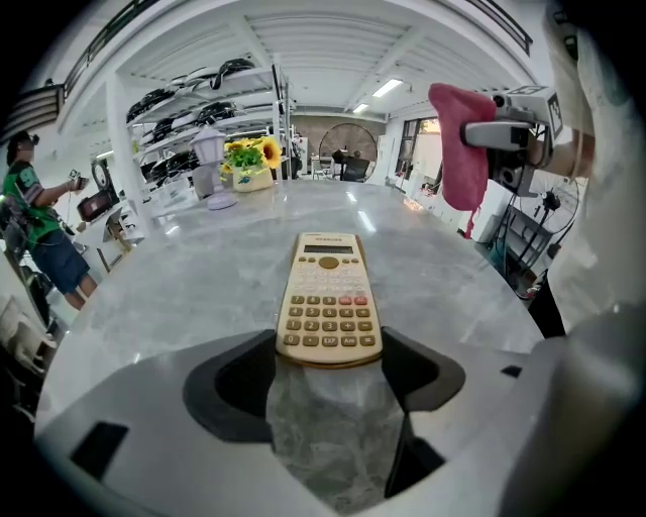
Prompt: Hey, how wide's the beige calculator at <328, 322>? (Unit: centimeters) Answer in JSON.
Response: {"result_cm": 7.3}

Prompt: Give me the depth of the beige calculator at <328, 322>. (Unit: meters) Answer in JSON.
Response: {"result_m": 0.105}

